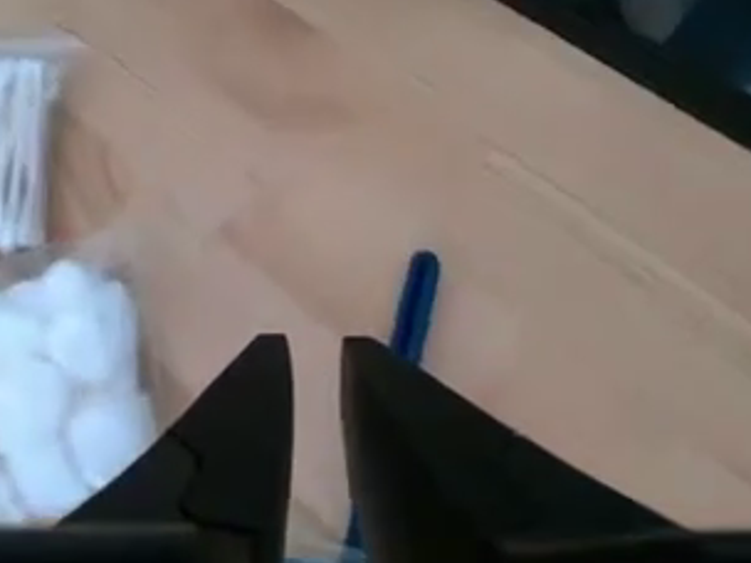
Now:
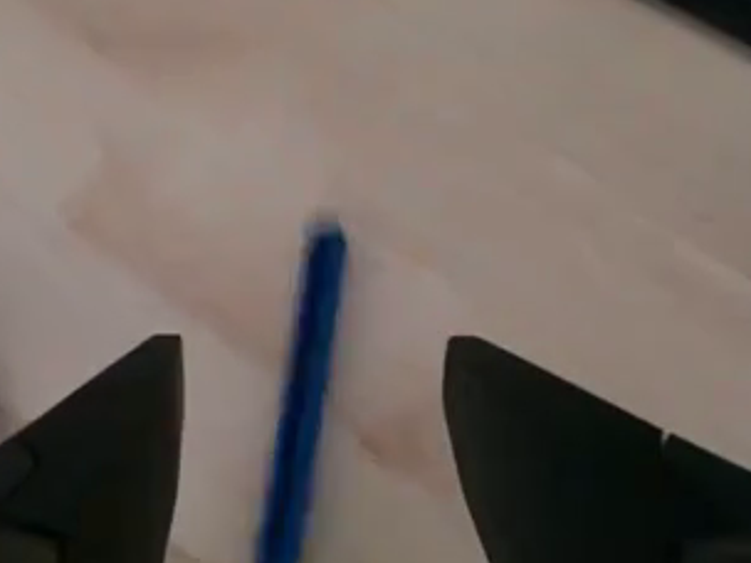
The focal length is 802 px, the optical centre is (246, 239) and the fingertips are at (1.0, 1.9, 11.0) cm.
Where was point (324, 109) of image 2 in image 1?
[424, 169]
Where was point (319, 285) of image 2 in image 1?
[419, 292]
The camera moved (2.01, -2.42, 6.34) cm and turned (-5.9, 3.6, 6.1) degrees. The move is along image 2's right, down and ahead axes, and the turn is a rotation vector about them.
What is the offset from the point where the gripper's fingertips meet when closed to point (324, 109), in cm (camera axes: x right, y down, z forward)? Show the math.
In image 1: (424, 169)
Lens distortion: small
With the camera's turn undone = (424, 169) rotated by (5.9, -3.6, -6.1) degrees = (361, 70)
Shift in y = 70 − 109 = -39 px
Pixels from centre = 70 − 239 = -169 px
Depth = (focal length × move down − pixels from centre × move ahead) / shift = (802 × (-2.42) − (-169) × 6.34) / (-39) = (-1940.84 − (-1071.46)) / (-39) = -869.38 / (-39) = 22.3 cm
Right of the camera = (x − centre x) × depth / focal length = (324 − 246) × 22.3 / 802 = 2.2 cm
Down from the camera = (y − centre y) × depth / focal length = (109 − 239) × 22.3 / 802 = -3.6 cm
Offset = (right, down, depth) − fingertips = (2.2, -3.6, 22.3) − (1.0, 1.9, 11.0) = (1.2, -5.5, 11.3) cm
Is that point where the fingertips would close? no
